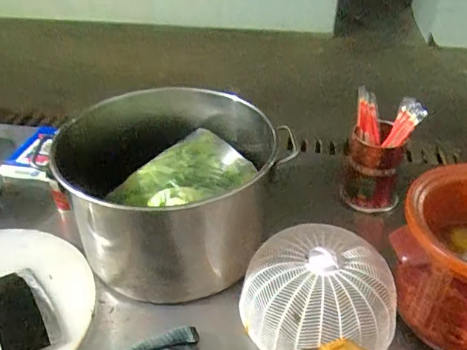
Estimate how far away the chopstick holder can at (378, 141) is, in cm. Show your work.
Opposite edges: (404, 97), (374, 213)
True size ≈ 23.5 cm
Size in pixels = √((404 - 374)² + (213 - 97)²) = 120 px
Focal length ≈ 460 px
Depth = focal length × true size / size in pixels = 460 × 23.5 / 120 = 90.1 cm
